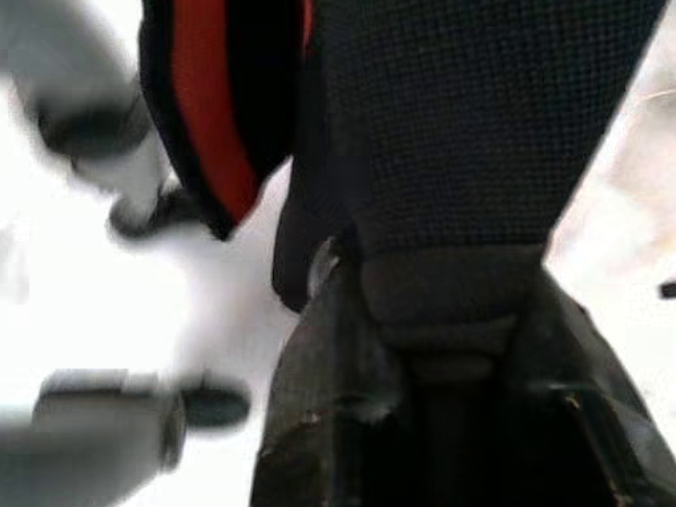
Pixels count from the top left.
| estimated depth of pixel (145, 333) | 72.2 cm |
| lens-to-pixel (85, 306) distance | 75.3 cm |
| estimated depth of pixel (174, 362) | 72.2 cm |
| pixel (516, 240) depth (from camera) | 6.0 cm |
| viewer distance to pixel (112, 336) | 73.3 cm |
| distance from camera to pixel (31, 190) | 79.2 cm |
